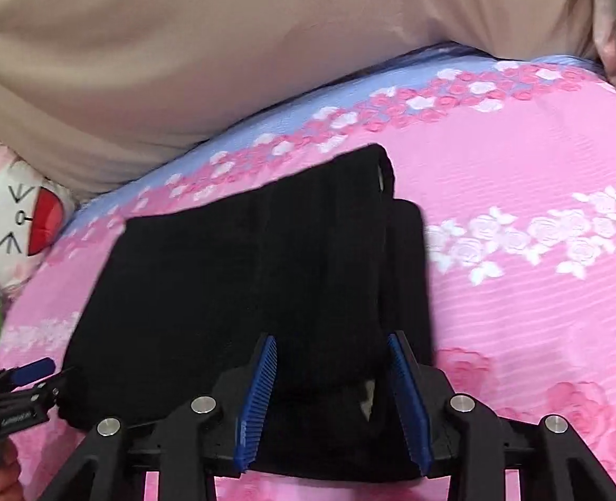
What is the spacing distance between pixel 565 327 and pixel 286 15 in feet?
1.530

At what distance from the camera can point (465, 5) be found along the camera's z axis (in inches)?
12.39

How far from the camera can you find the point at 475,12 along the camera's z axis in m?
0.319

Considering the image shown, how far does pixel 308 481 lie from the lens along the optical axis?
130 millimetres

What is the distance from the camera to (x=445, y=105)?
12.89 inches

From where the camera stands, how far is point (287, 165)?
38.2 centimetres

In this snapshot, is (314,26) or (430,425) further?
(314,26)

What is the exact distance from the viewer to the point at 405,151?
29.7cm

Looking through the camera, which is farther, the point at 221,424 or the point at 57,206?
the point at 57,206

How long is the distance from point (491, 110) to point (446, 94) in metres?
0.077

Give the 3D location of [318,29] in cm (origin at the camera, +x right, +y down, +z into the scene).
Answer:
(1.0, -31.5, 38.7)

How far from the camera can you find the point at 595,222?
15.0cm

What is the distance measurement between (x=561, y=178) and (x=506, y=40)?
0.311 meters

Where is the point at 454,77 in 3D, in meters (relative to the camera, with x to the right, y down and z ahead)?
(0.196, -0.239, 0.366)

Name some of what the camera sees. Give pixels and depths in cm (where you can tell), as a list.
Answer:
- pants (249, 266)
- white cat-face pillow (17, 218)
- beige cloth (223, 38): 39.1 cm

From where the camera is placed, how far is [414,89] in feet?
1.258

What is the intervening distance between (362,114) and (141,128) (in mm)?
422

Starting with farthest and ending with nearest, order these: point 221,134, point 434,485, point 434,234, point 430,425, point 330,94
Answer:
1. point 221,134
2. point 330,94
3. point 434,234
4. point 434,485
5. point 430,425
